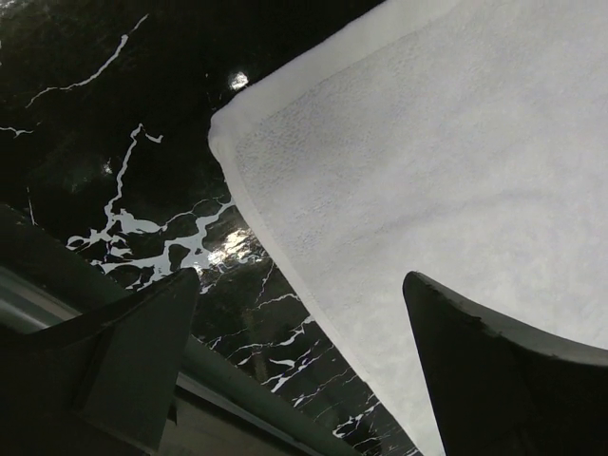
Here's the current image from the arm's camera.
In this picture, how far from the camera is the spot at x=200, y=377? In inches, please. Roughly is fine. It's roughly 10 inches from the lens.
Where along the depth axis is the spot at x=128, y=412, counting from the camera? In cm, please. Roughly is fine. The camera is 9 centimeters from the spot at x=128, y=412.
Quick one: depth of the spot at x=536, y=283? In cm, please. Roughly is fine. 30 centimeters or so.
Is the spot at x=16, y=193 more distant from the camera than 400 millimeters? no
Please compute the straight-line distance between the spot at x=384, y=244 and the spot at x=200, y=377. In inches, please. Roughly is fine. I get 6 inches.
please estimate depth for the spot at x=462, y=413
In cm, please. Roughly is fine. 9 centimeters or so.
